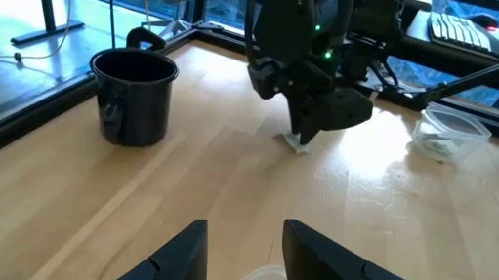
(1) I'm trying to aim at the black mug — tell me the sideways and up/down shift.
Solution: Go 9.0 centimeters to the left and 2.2 centimeters up.
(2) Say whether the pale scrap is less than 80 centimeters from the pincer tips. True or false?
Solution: true
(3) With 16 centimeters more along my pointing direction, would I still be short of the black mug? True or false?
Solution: true
